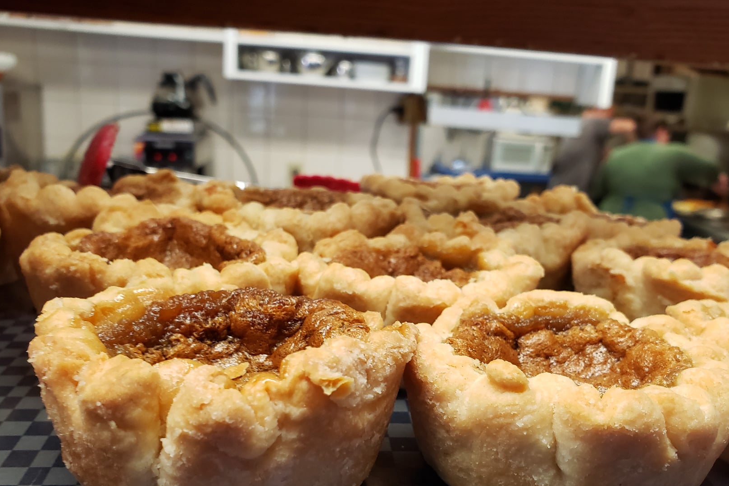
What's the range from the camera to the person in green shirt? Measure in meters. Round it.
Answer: 3.3 m
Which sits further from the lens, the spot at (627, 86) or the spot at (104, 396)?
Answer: The spot at (627, 86)
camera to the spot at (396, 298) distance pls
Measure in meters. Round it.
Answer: 1.6 m
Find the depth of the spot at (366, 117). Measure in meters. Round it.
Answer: 4.3 m
